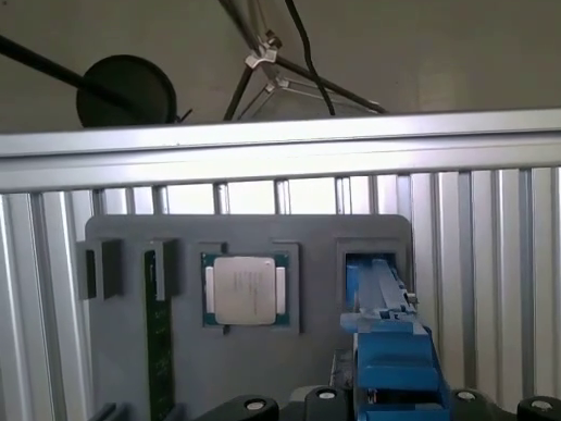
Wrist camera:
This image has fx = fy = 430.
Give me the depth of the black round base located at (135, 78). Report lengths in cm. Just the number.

100.6

